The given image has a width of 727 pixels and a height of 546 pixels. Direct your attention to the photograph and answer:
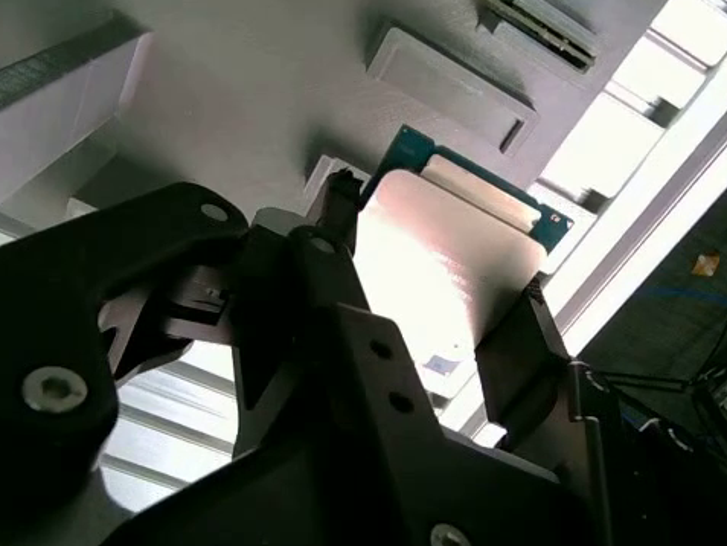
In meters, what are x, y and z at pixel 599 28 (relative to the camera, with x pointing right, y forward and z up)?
(0.077, 0.198, 0.080)

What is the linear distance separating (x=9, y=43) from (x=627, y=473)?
22.4cm

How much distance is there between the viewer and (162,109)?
0.710 ft

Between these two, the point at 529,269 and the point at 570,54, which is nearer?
the point at 529,269

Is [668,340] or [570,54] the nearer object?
[570,54]

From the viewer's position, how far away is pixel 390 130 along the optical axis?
217 millimetres

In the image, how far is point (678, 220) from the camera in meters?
0.238

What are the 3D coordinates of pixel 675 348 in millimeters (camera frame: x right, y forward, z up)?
(681, 1290, -164)

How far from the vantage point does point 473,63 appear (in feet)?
0.672

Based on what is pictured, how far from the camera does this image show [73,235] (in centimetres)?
9.1

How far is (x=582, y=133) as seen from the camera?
223 mm

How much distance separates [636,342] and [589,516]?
1.339m

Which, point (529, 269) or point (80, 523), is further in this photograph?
point (529, 269)

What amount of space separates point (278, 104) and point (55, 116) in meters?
0.076

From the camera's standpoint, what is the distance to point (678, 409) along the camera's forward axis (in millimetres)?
1302

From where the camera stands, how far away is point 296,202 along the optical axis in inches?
9.20

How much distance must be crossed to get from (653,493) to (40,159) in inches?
6.39
